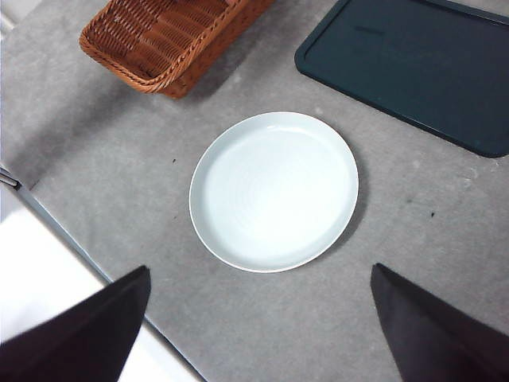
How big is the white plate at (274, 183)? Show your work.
Actual size ≈ 18.5 cm
Edge pixels: (212, 253), (334, 131)
Size in the image = √((334 − 212)² + (253 − 131)²) = 173 px
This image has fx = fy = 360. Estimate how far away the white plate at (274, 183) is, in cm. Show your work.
Distance from the camera = focal length × actual size ÷ size in the image = 360 × 18.5 ÷ 173 = 38.5 cm
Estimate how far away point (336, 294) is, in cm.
34.0
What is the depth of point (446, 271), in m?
0.32
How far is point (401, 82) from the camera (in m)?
0.40
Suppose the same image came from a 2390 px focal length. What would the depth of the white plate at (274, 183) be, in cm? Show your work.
Distance from the camera = focal length × actual size ÷ size in the image = 2390 × 18.5 ÷ 173 = 255.6 cm
